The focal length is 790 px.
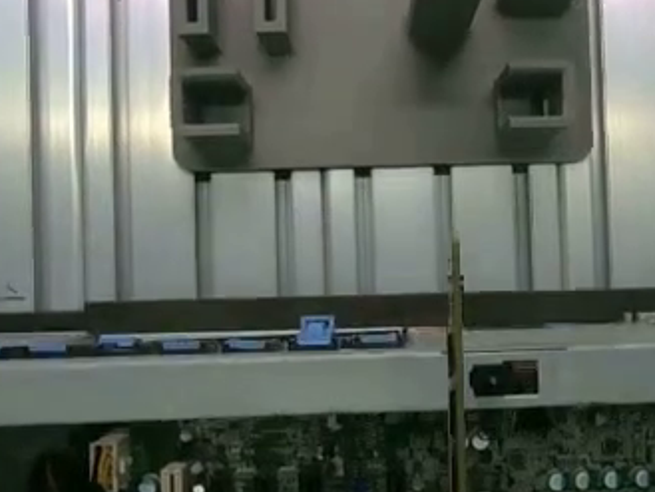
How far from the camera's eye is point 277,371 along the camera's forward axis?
223 millimetres

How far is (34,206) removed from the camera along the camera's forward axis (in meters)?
0.406

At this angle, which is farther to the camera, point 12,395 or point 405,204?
point 405,204

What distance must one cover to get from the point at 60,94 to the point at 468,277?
0.729ft

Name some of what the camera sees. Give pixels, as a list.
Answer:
- stick [456, 419]

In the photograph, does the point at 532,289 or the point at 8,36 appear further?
the point at 8,36

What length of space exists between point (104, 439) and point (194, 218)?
0.368 ft

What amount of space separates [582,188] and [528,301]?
0.221 ft

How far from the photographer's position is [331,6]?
39.3cm

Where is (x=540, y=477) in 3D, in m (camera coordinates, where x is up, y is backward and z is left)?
(-0.110, -0.362, -0.101)

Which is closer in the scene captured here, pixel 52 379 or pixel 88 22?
pixel 52 379

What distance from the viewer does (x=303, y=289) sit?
39.3 cm

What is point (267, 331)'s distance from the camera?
36.1 centimetres

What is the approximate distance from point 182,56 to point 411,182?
0.127m

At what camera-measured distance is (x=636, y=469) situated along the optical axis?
1.172ft

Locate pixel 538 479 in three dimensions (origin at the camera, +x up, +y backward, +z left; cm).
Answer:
(-11.1, -36.2, -10.0)

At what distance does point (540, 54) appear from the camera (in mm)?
386

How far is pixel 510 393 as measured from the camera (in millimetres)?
219
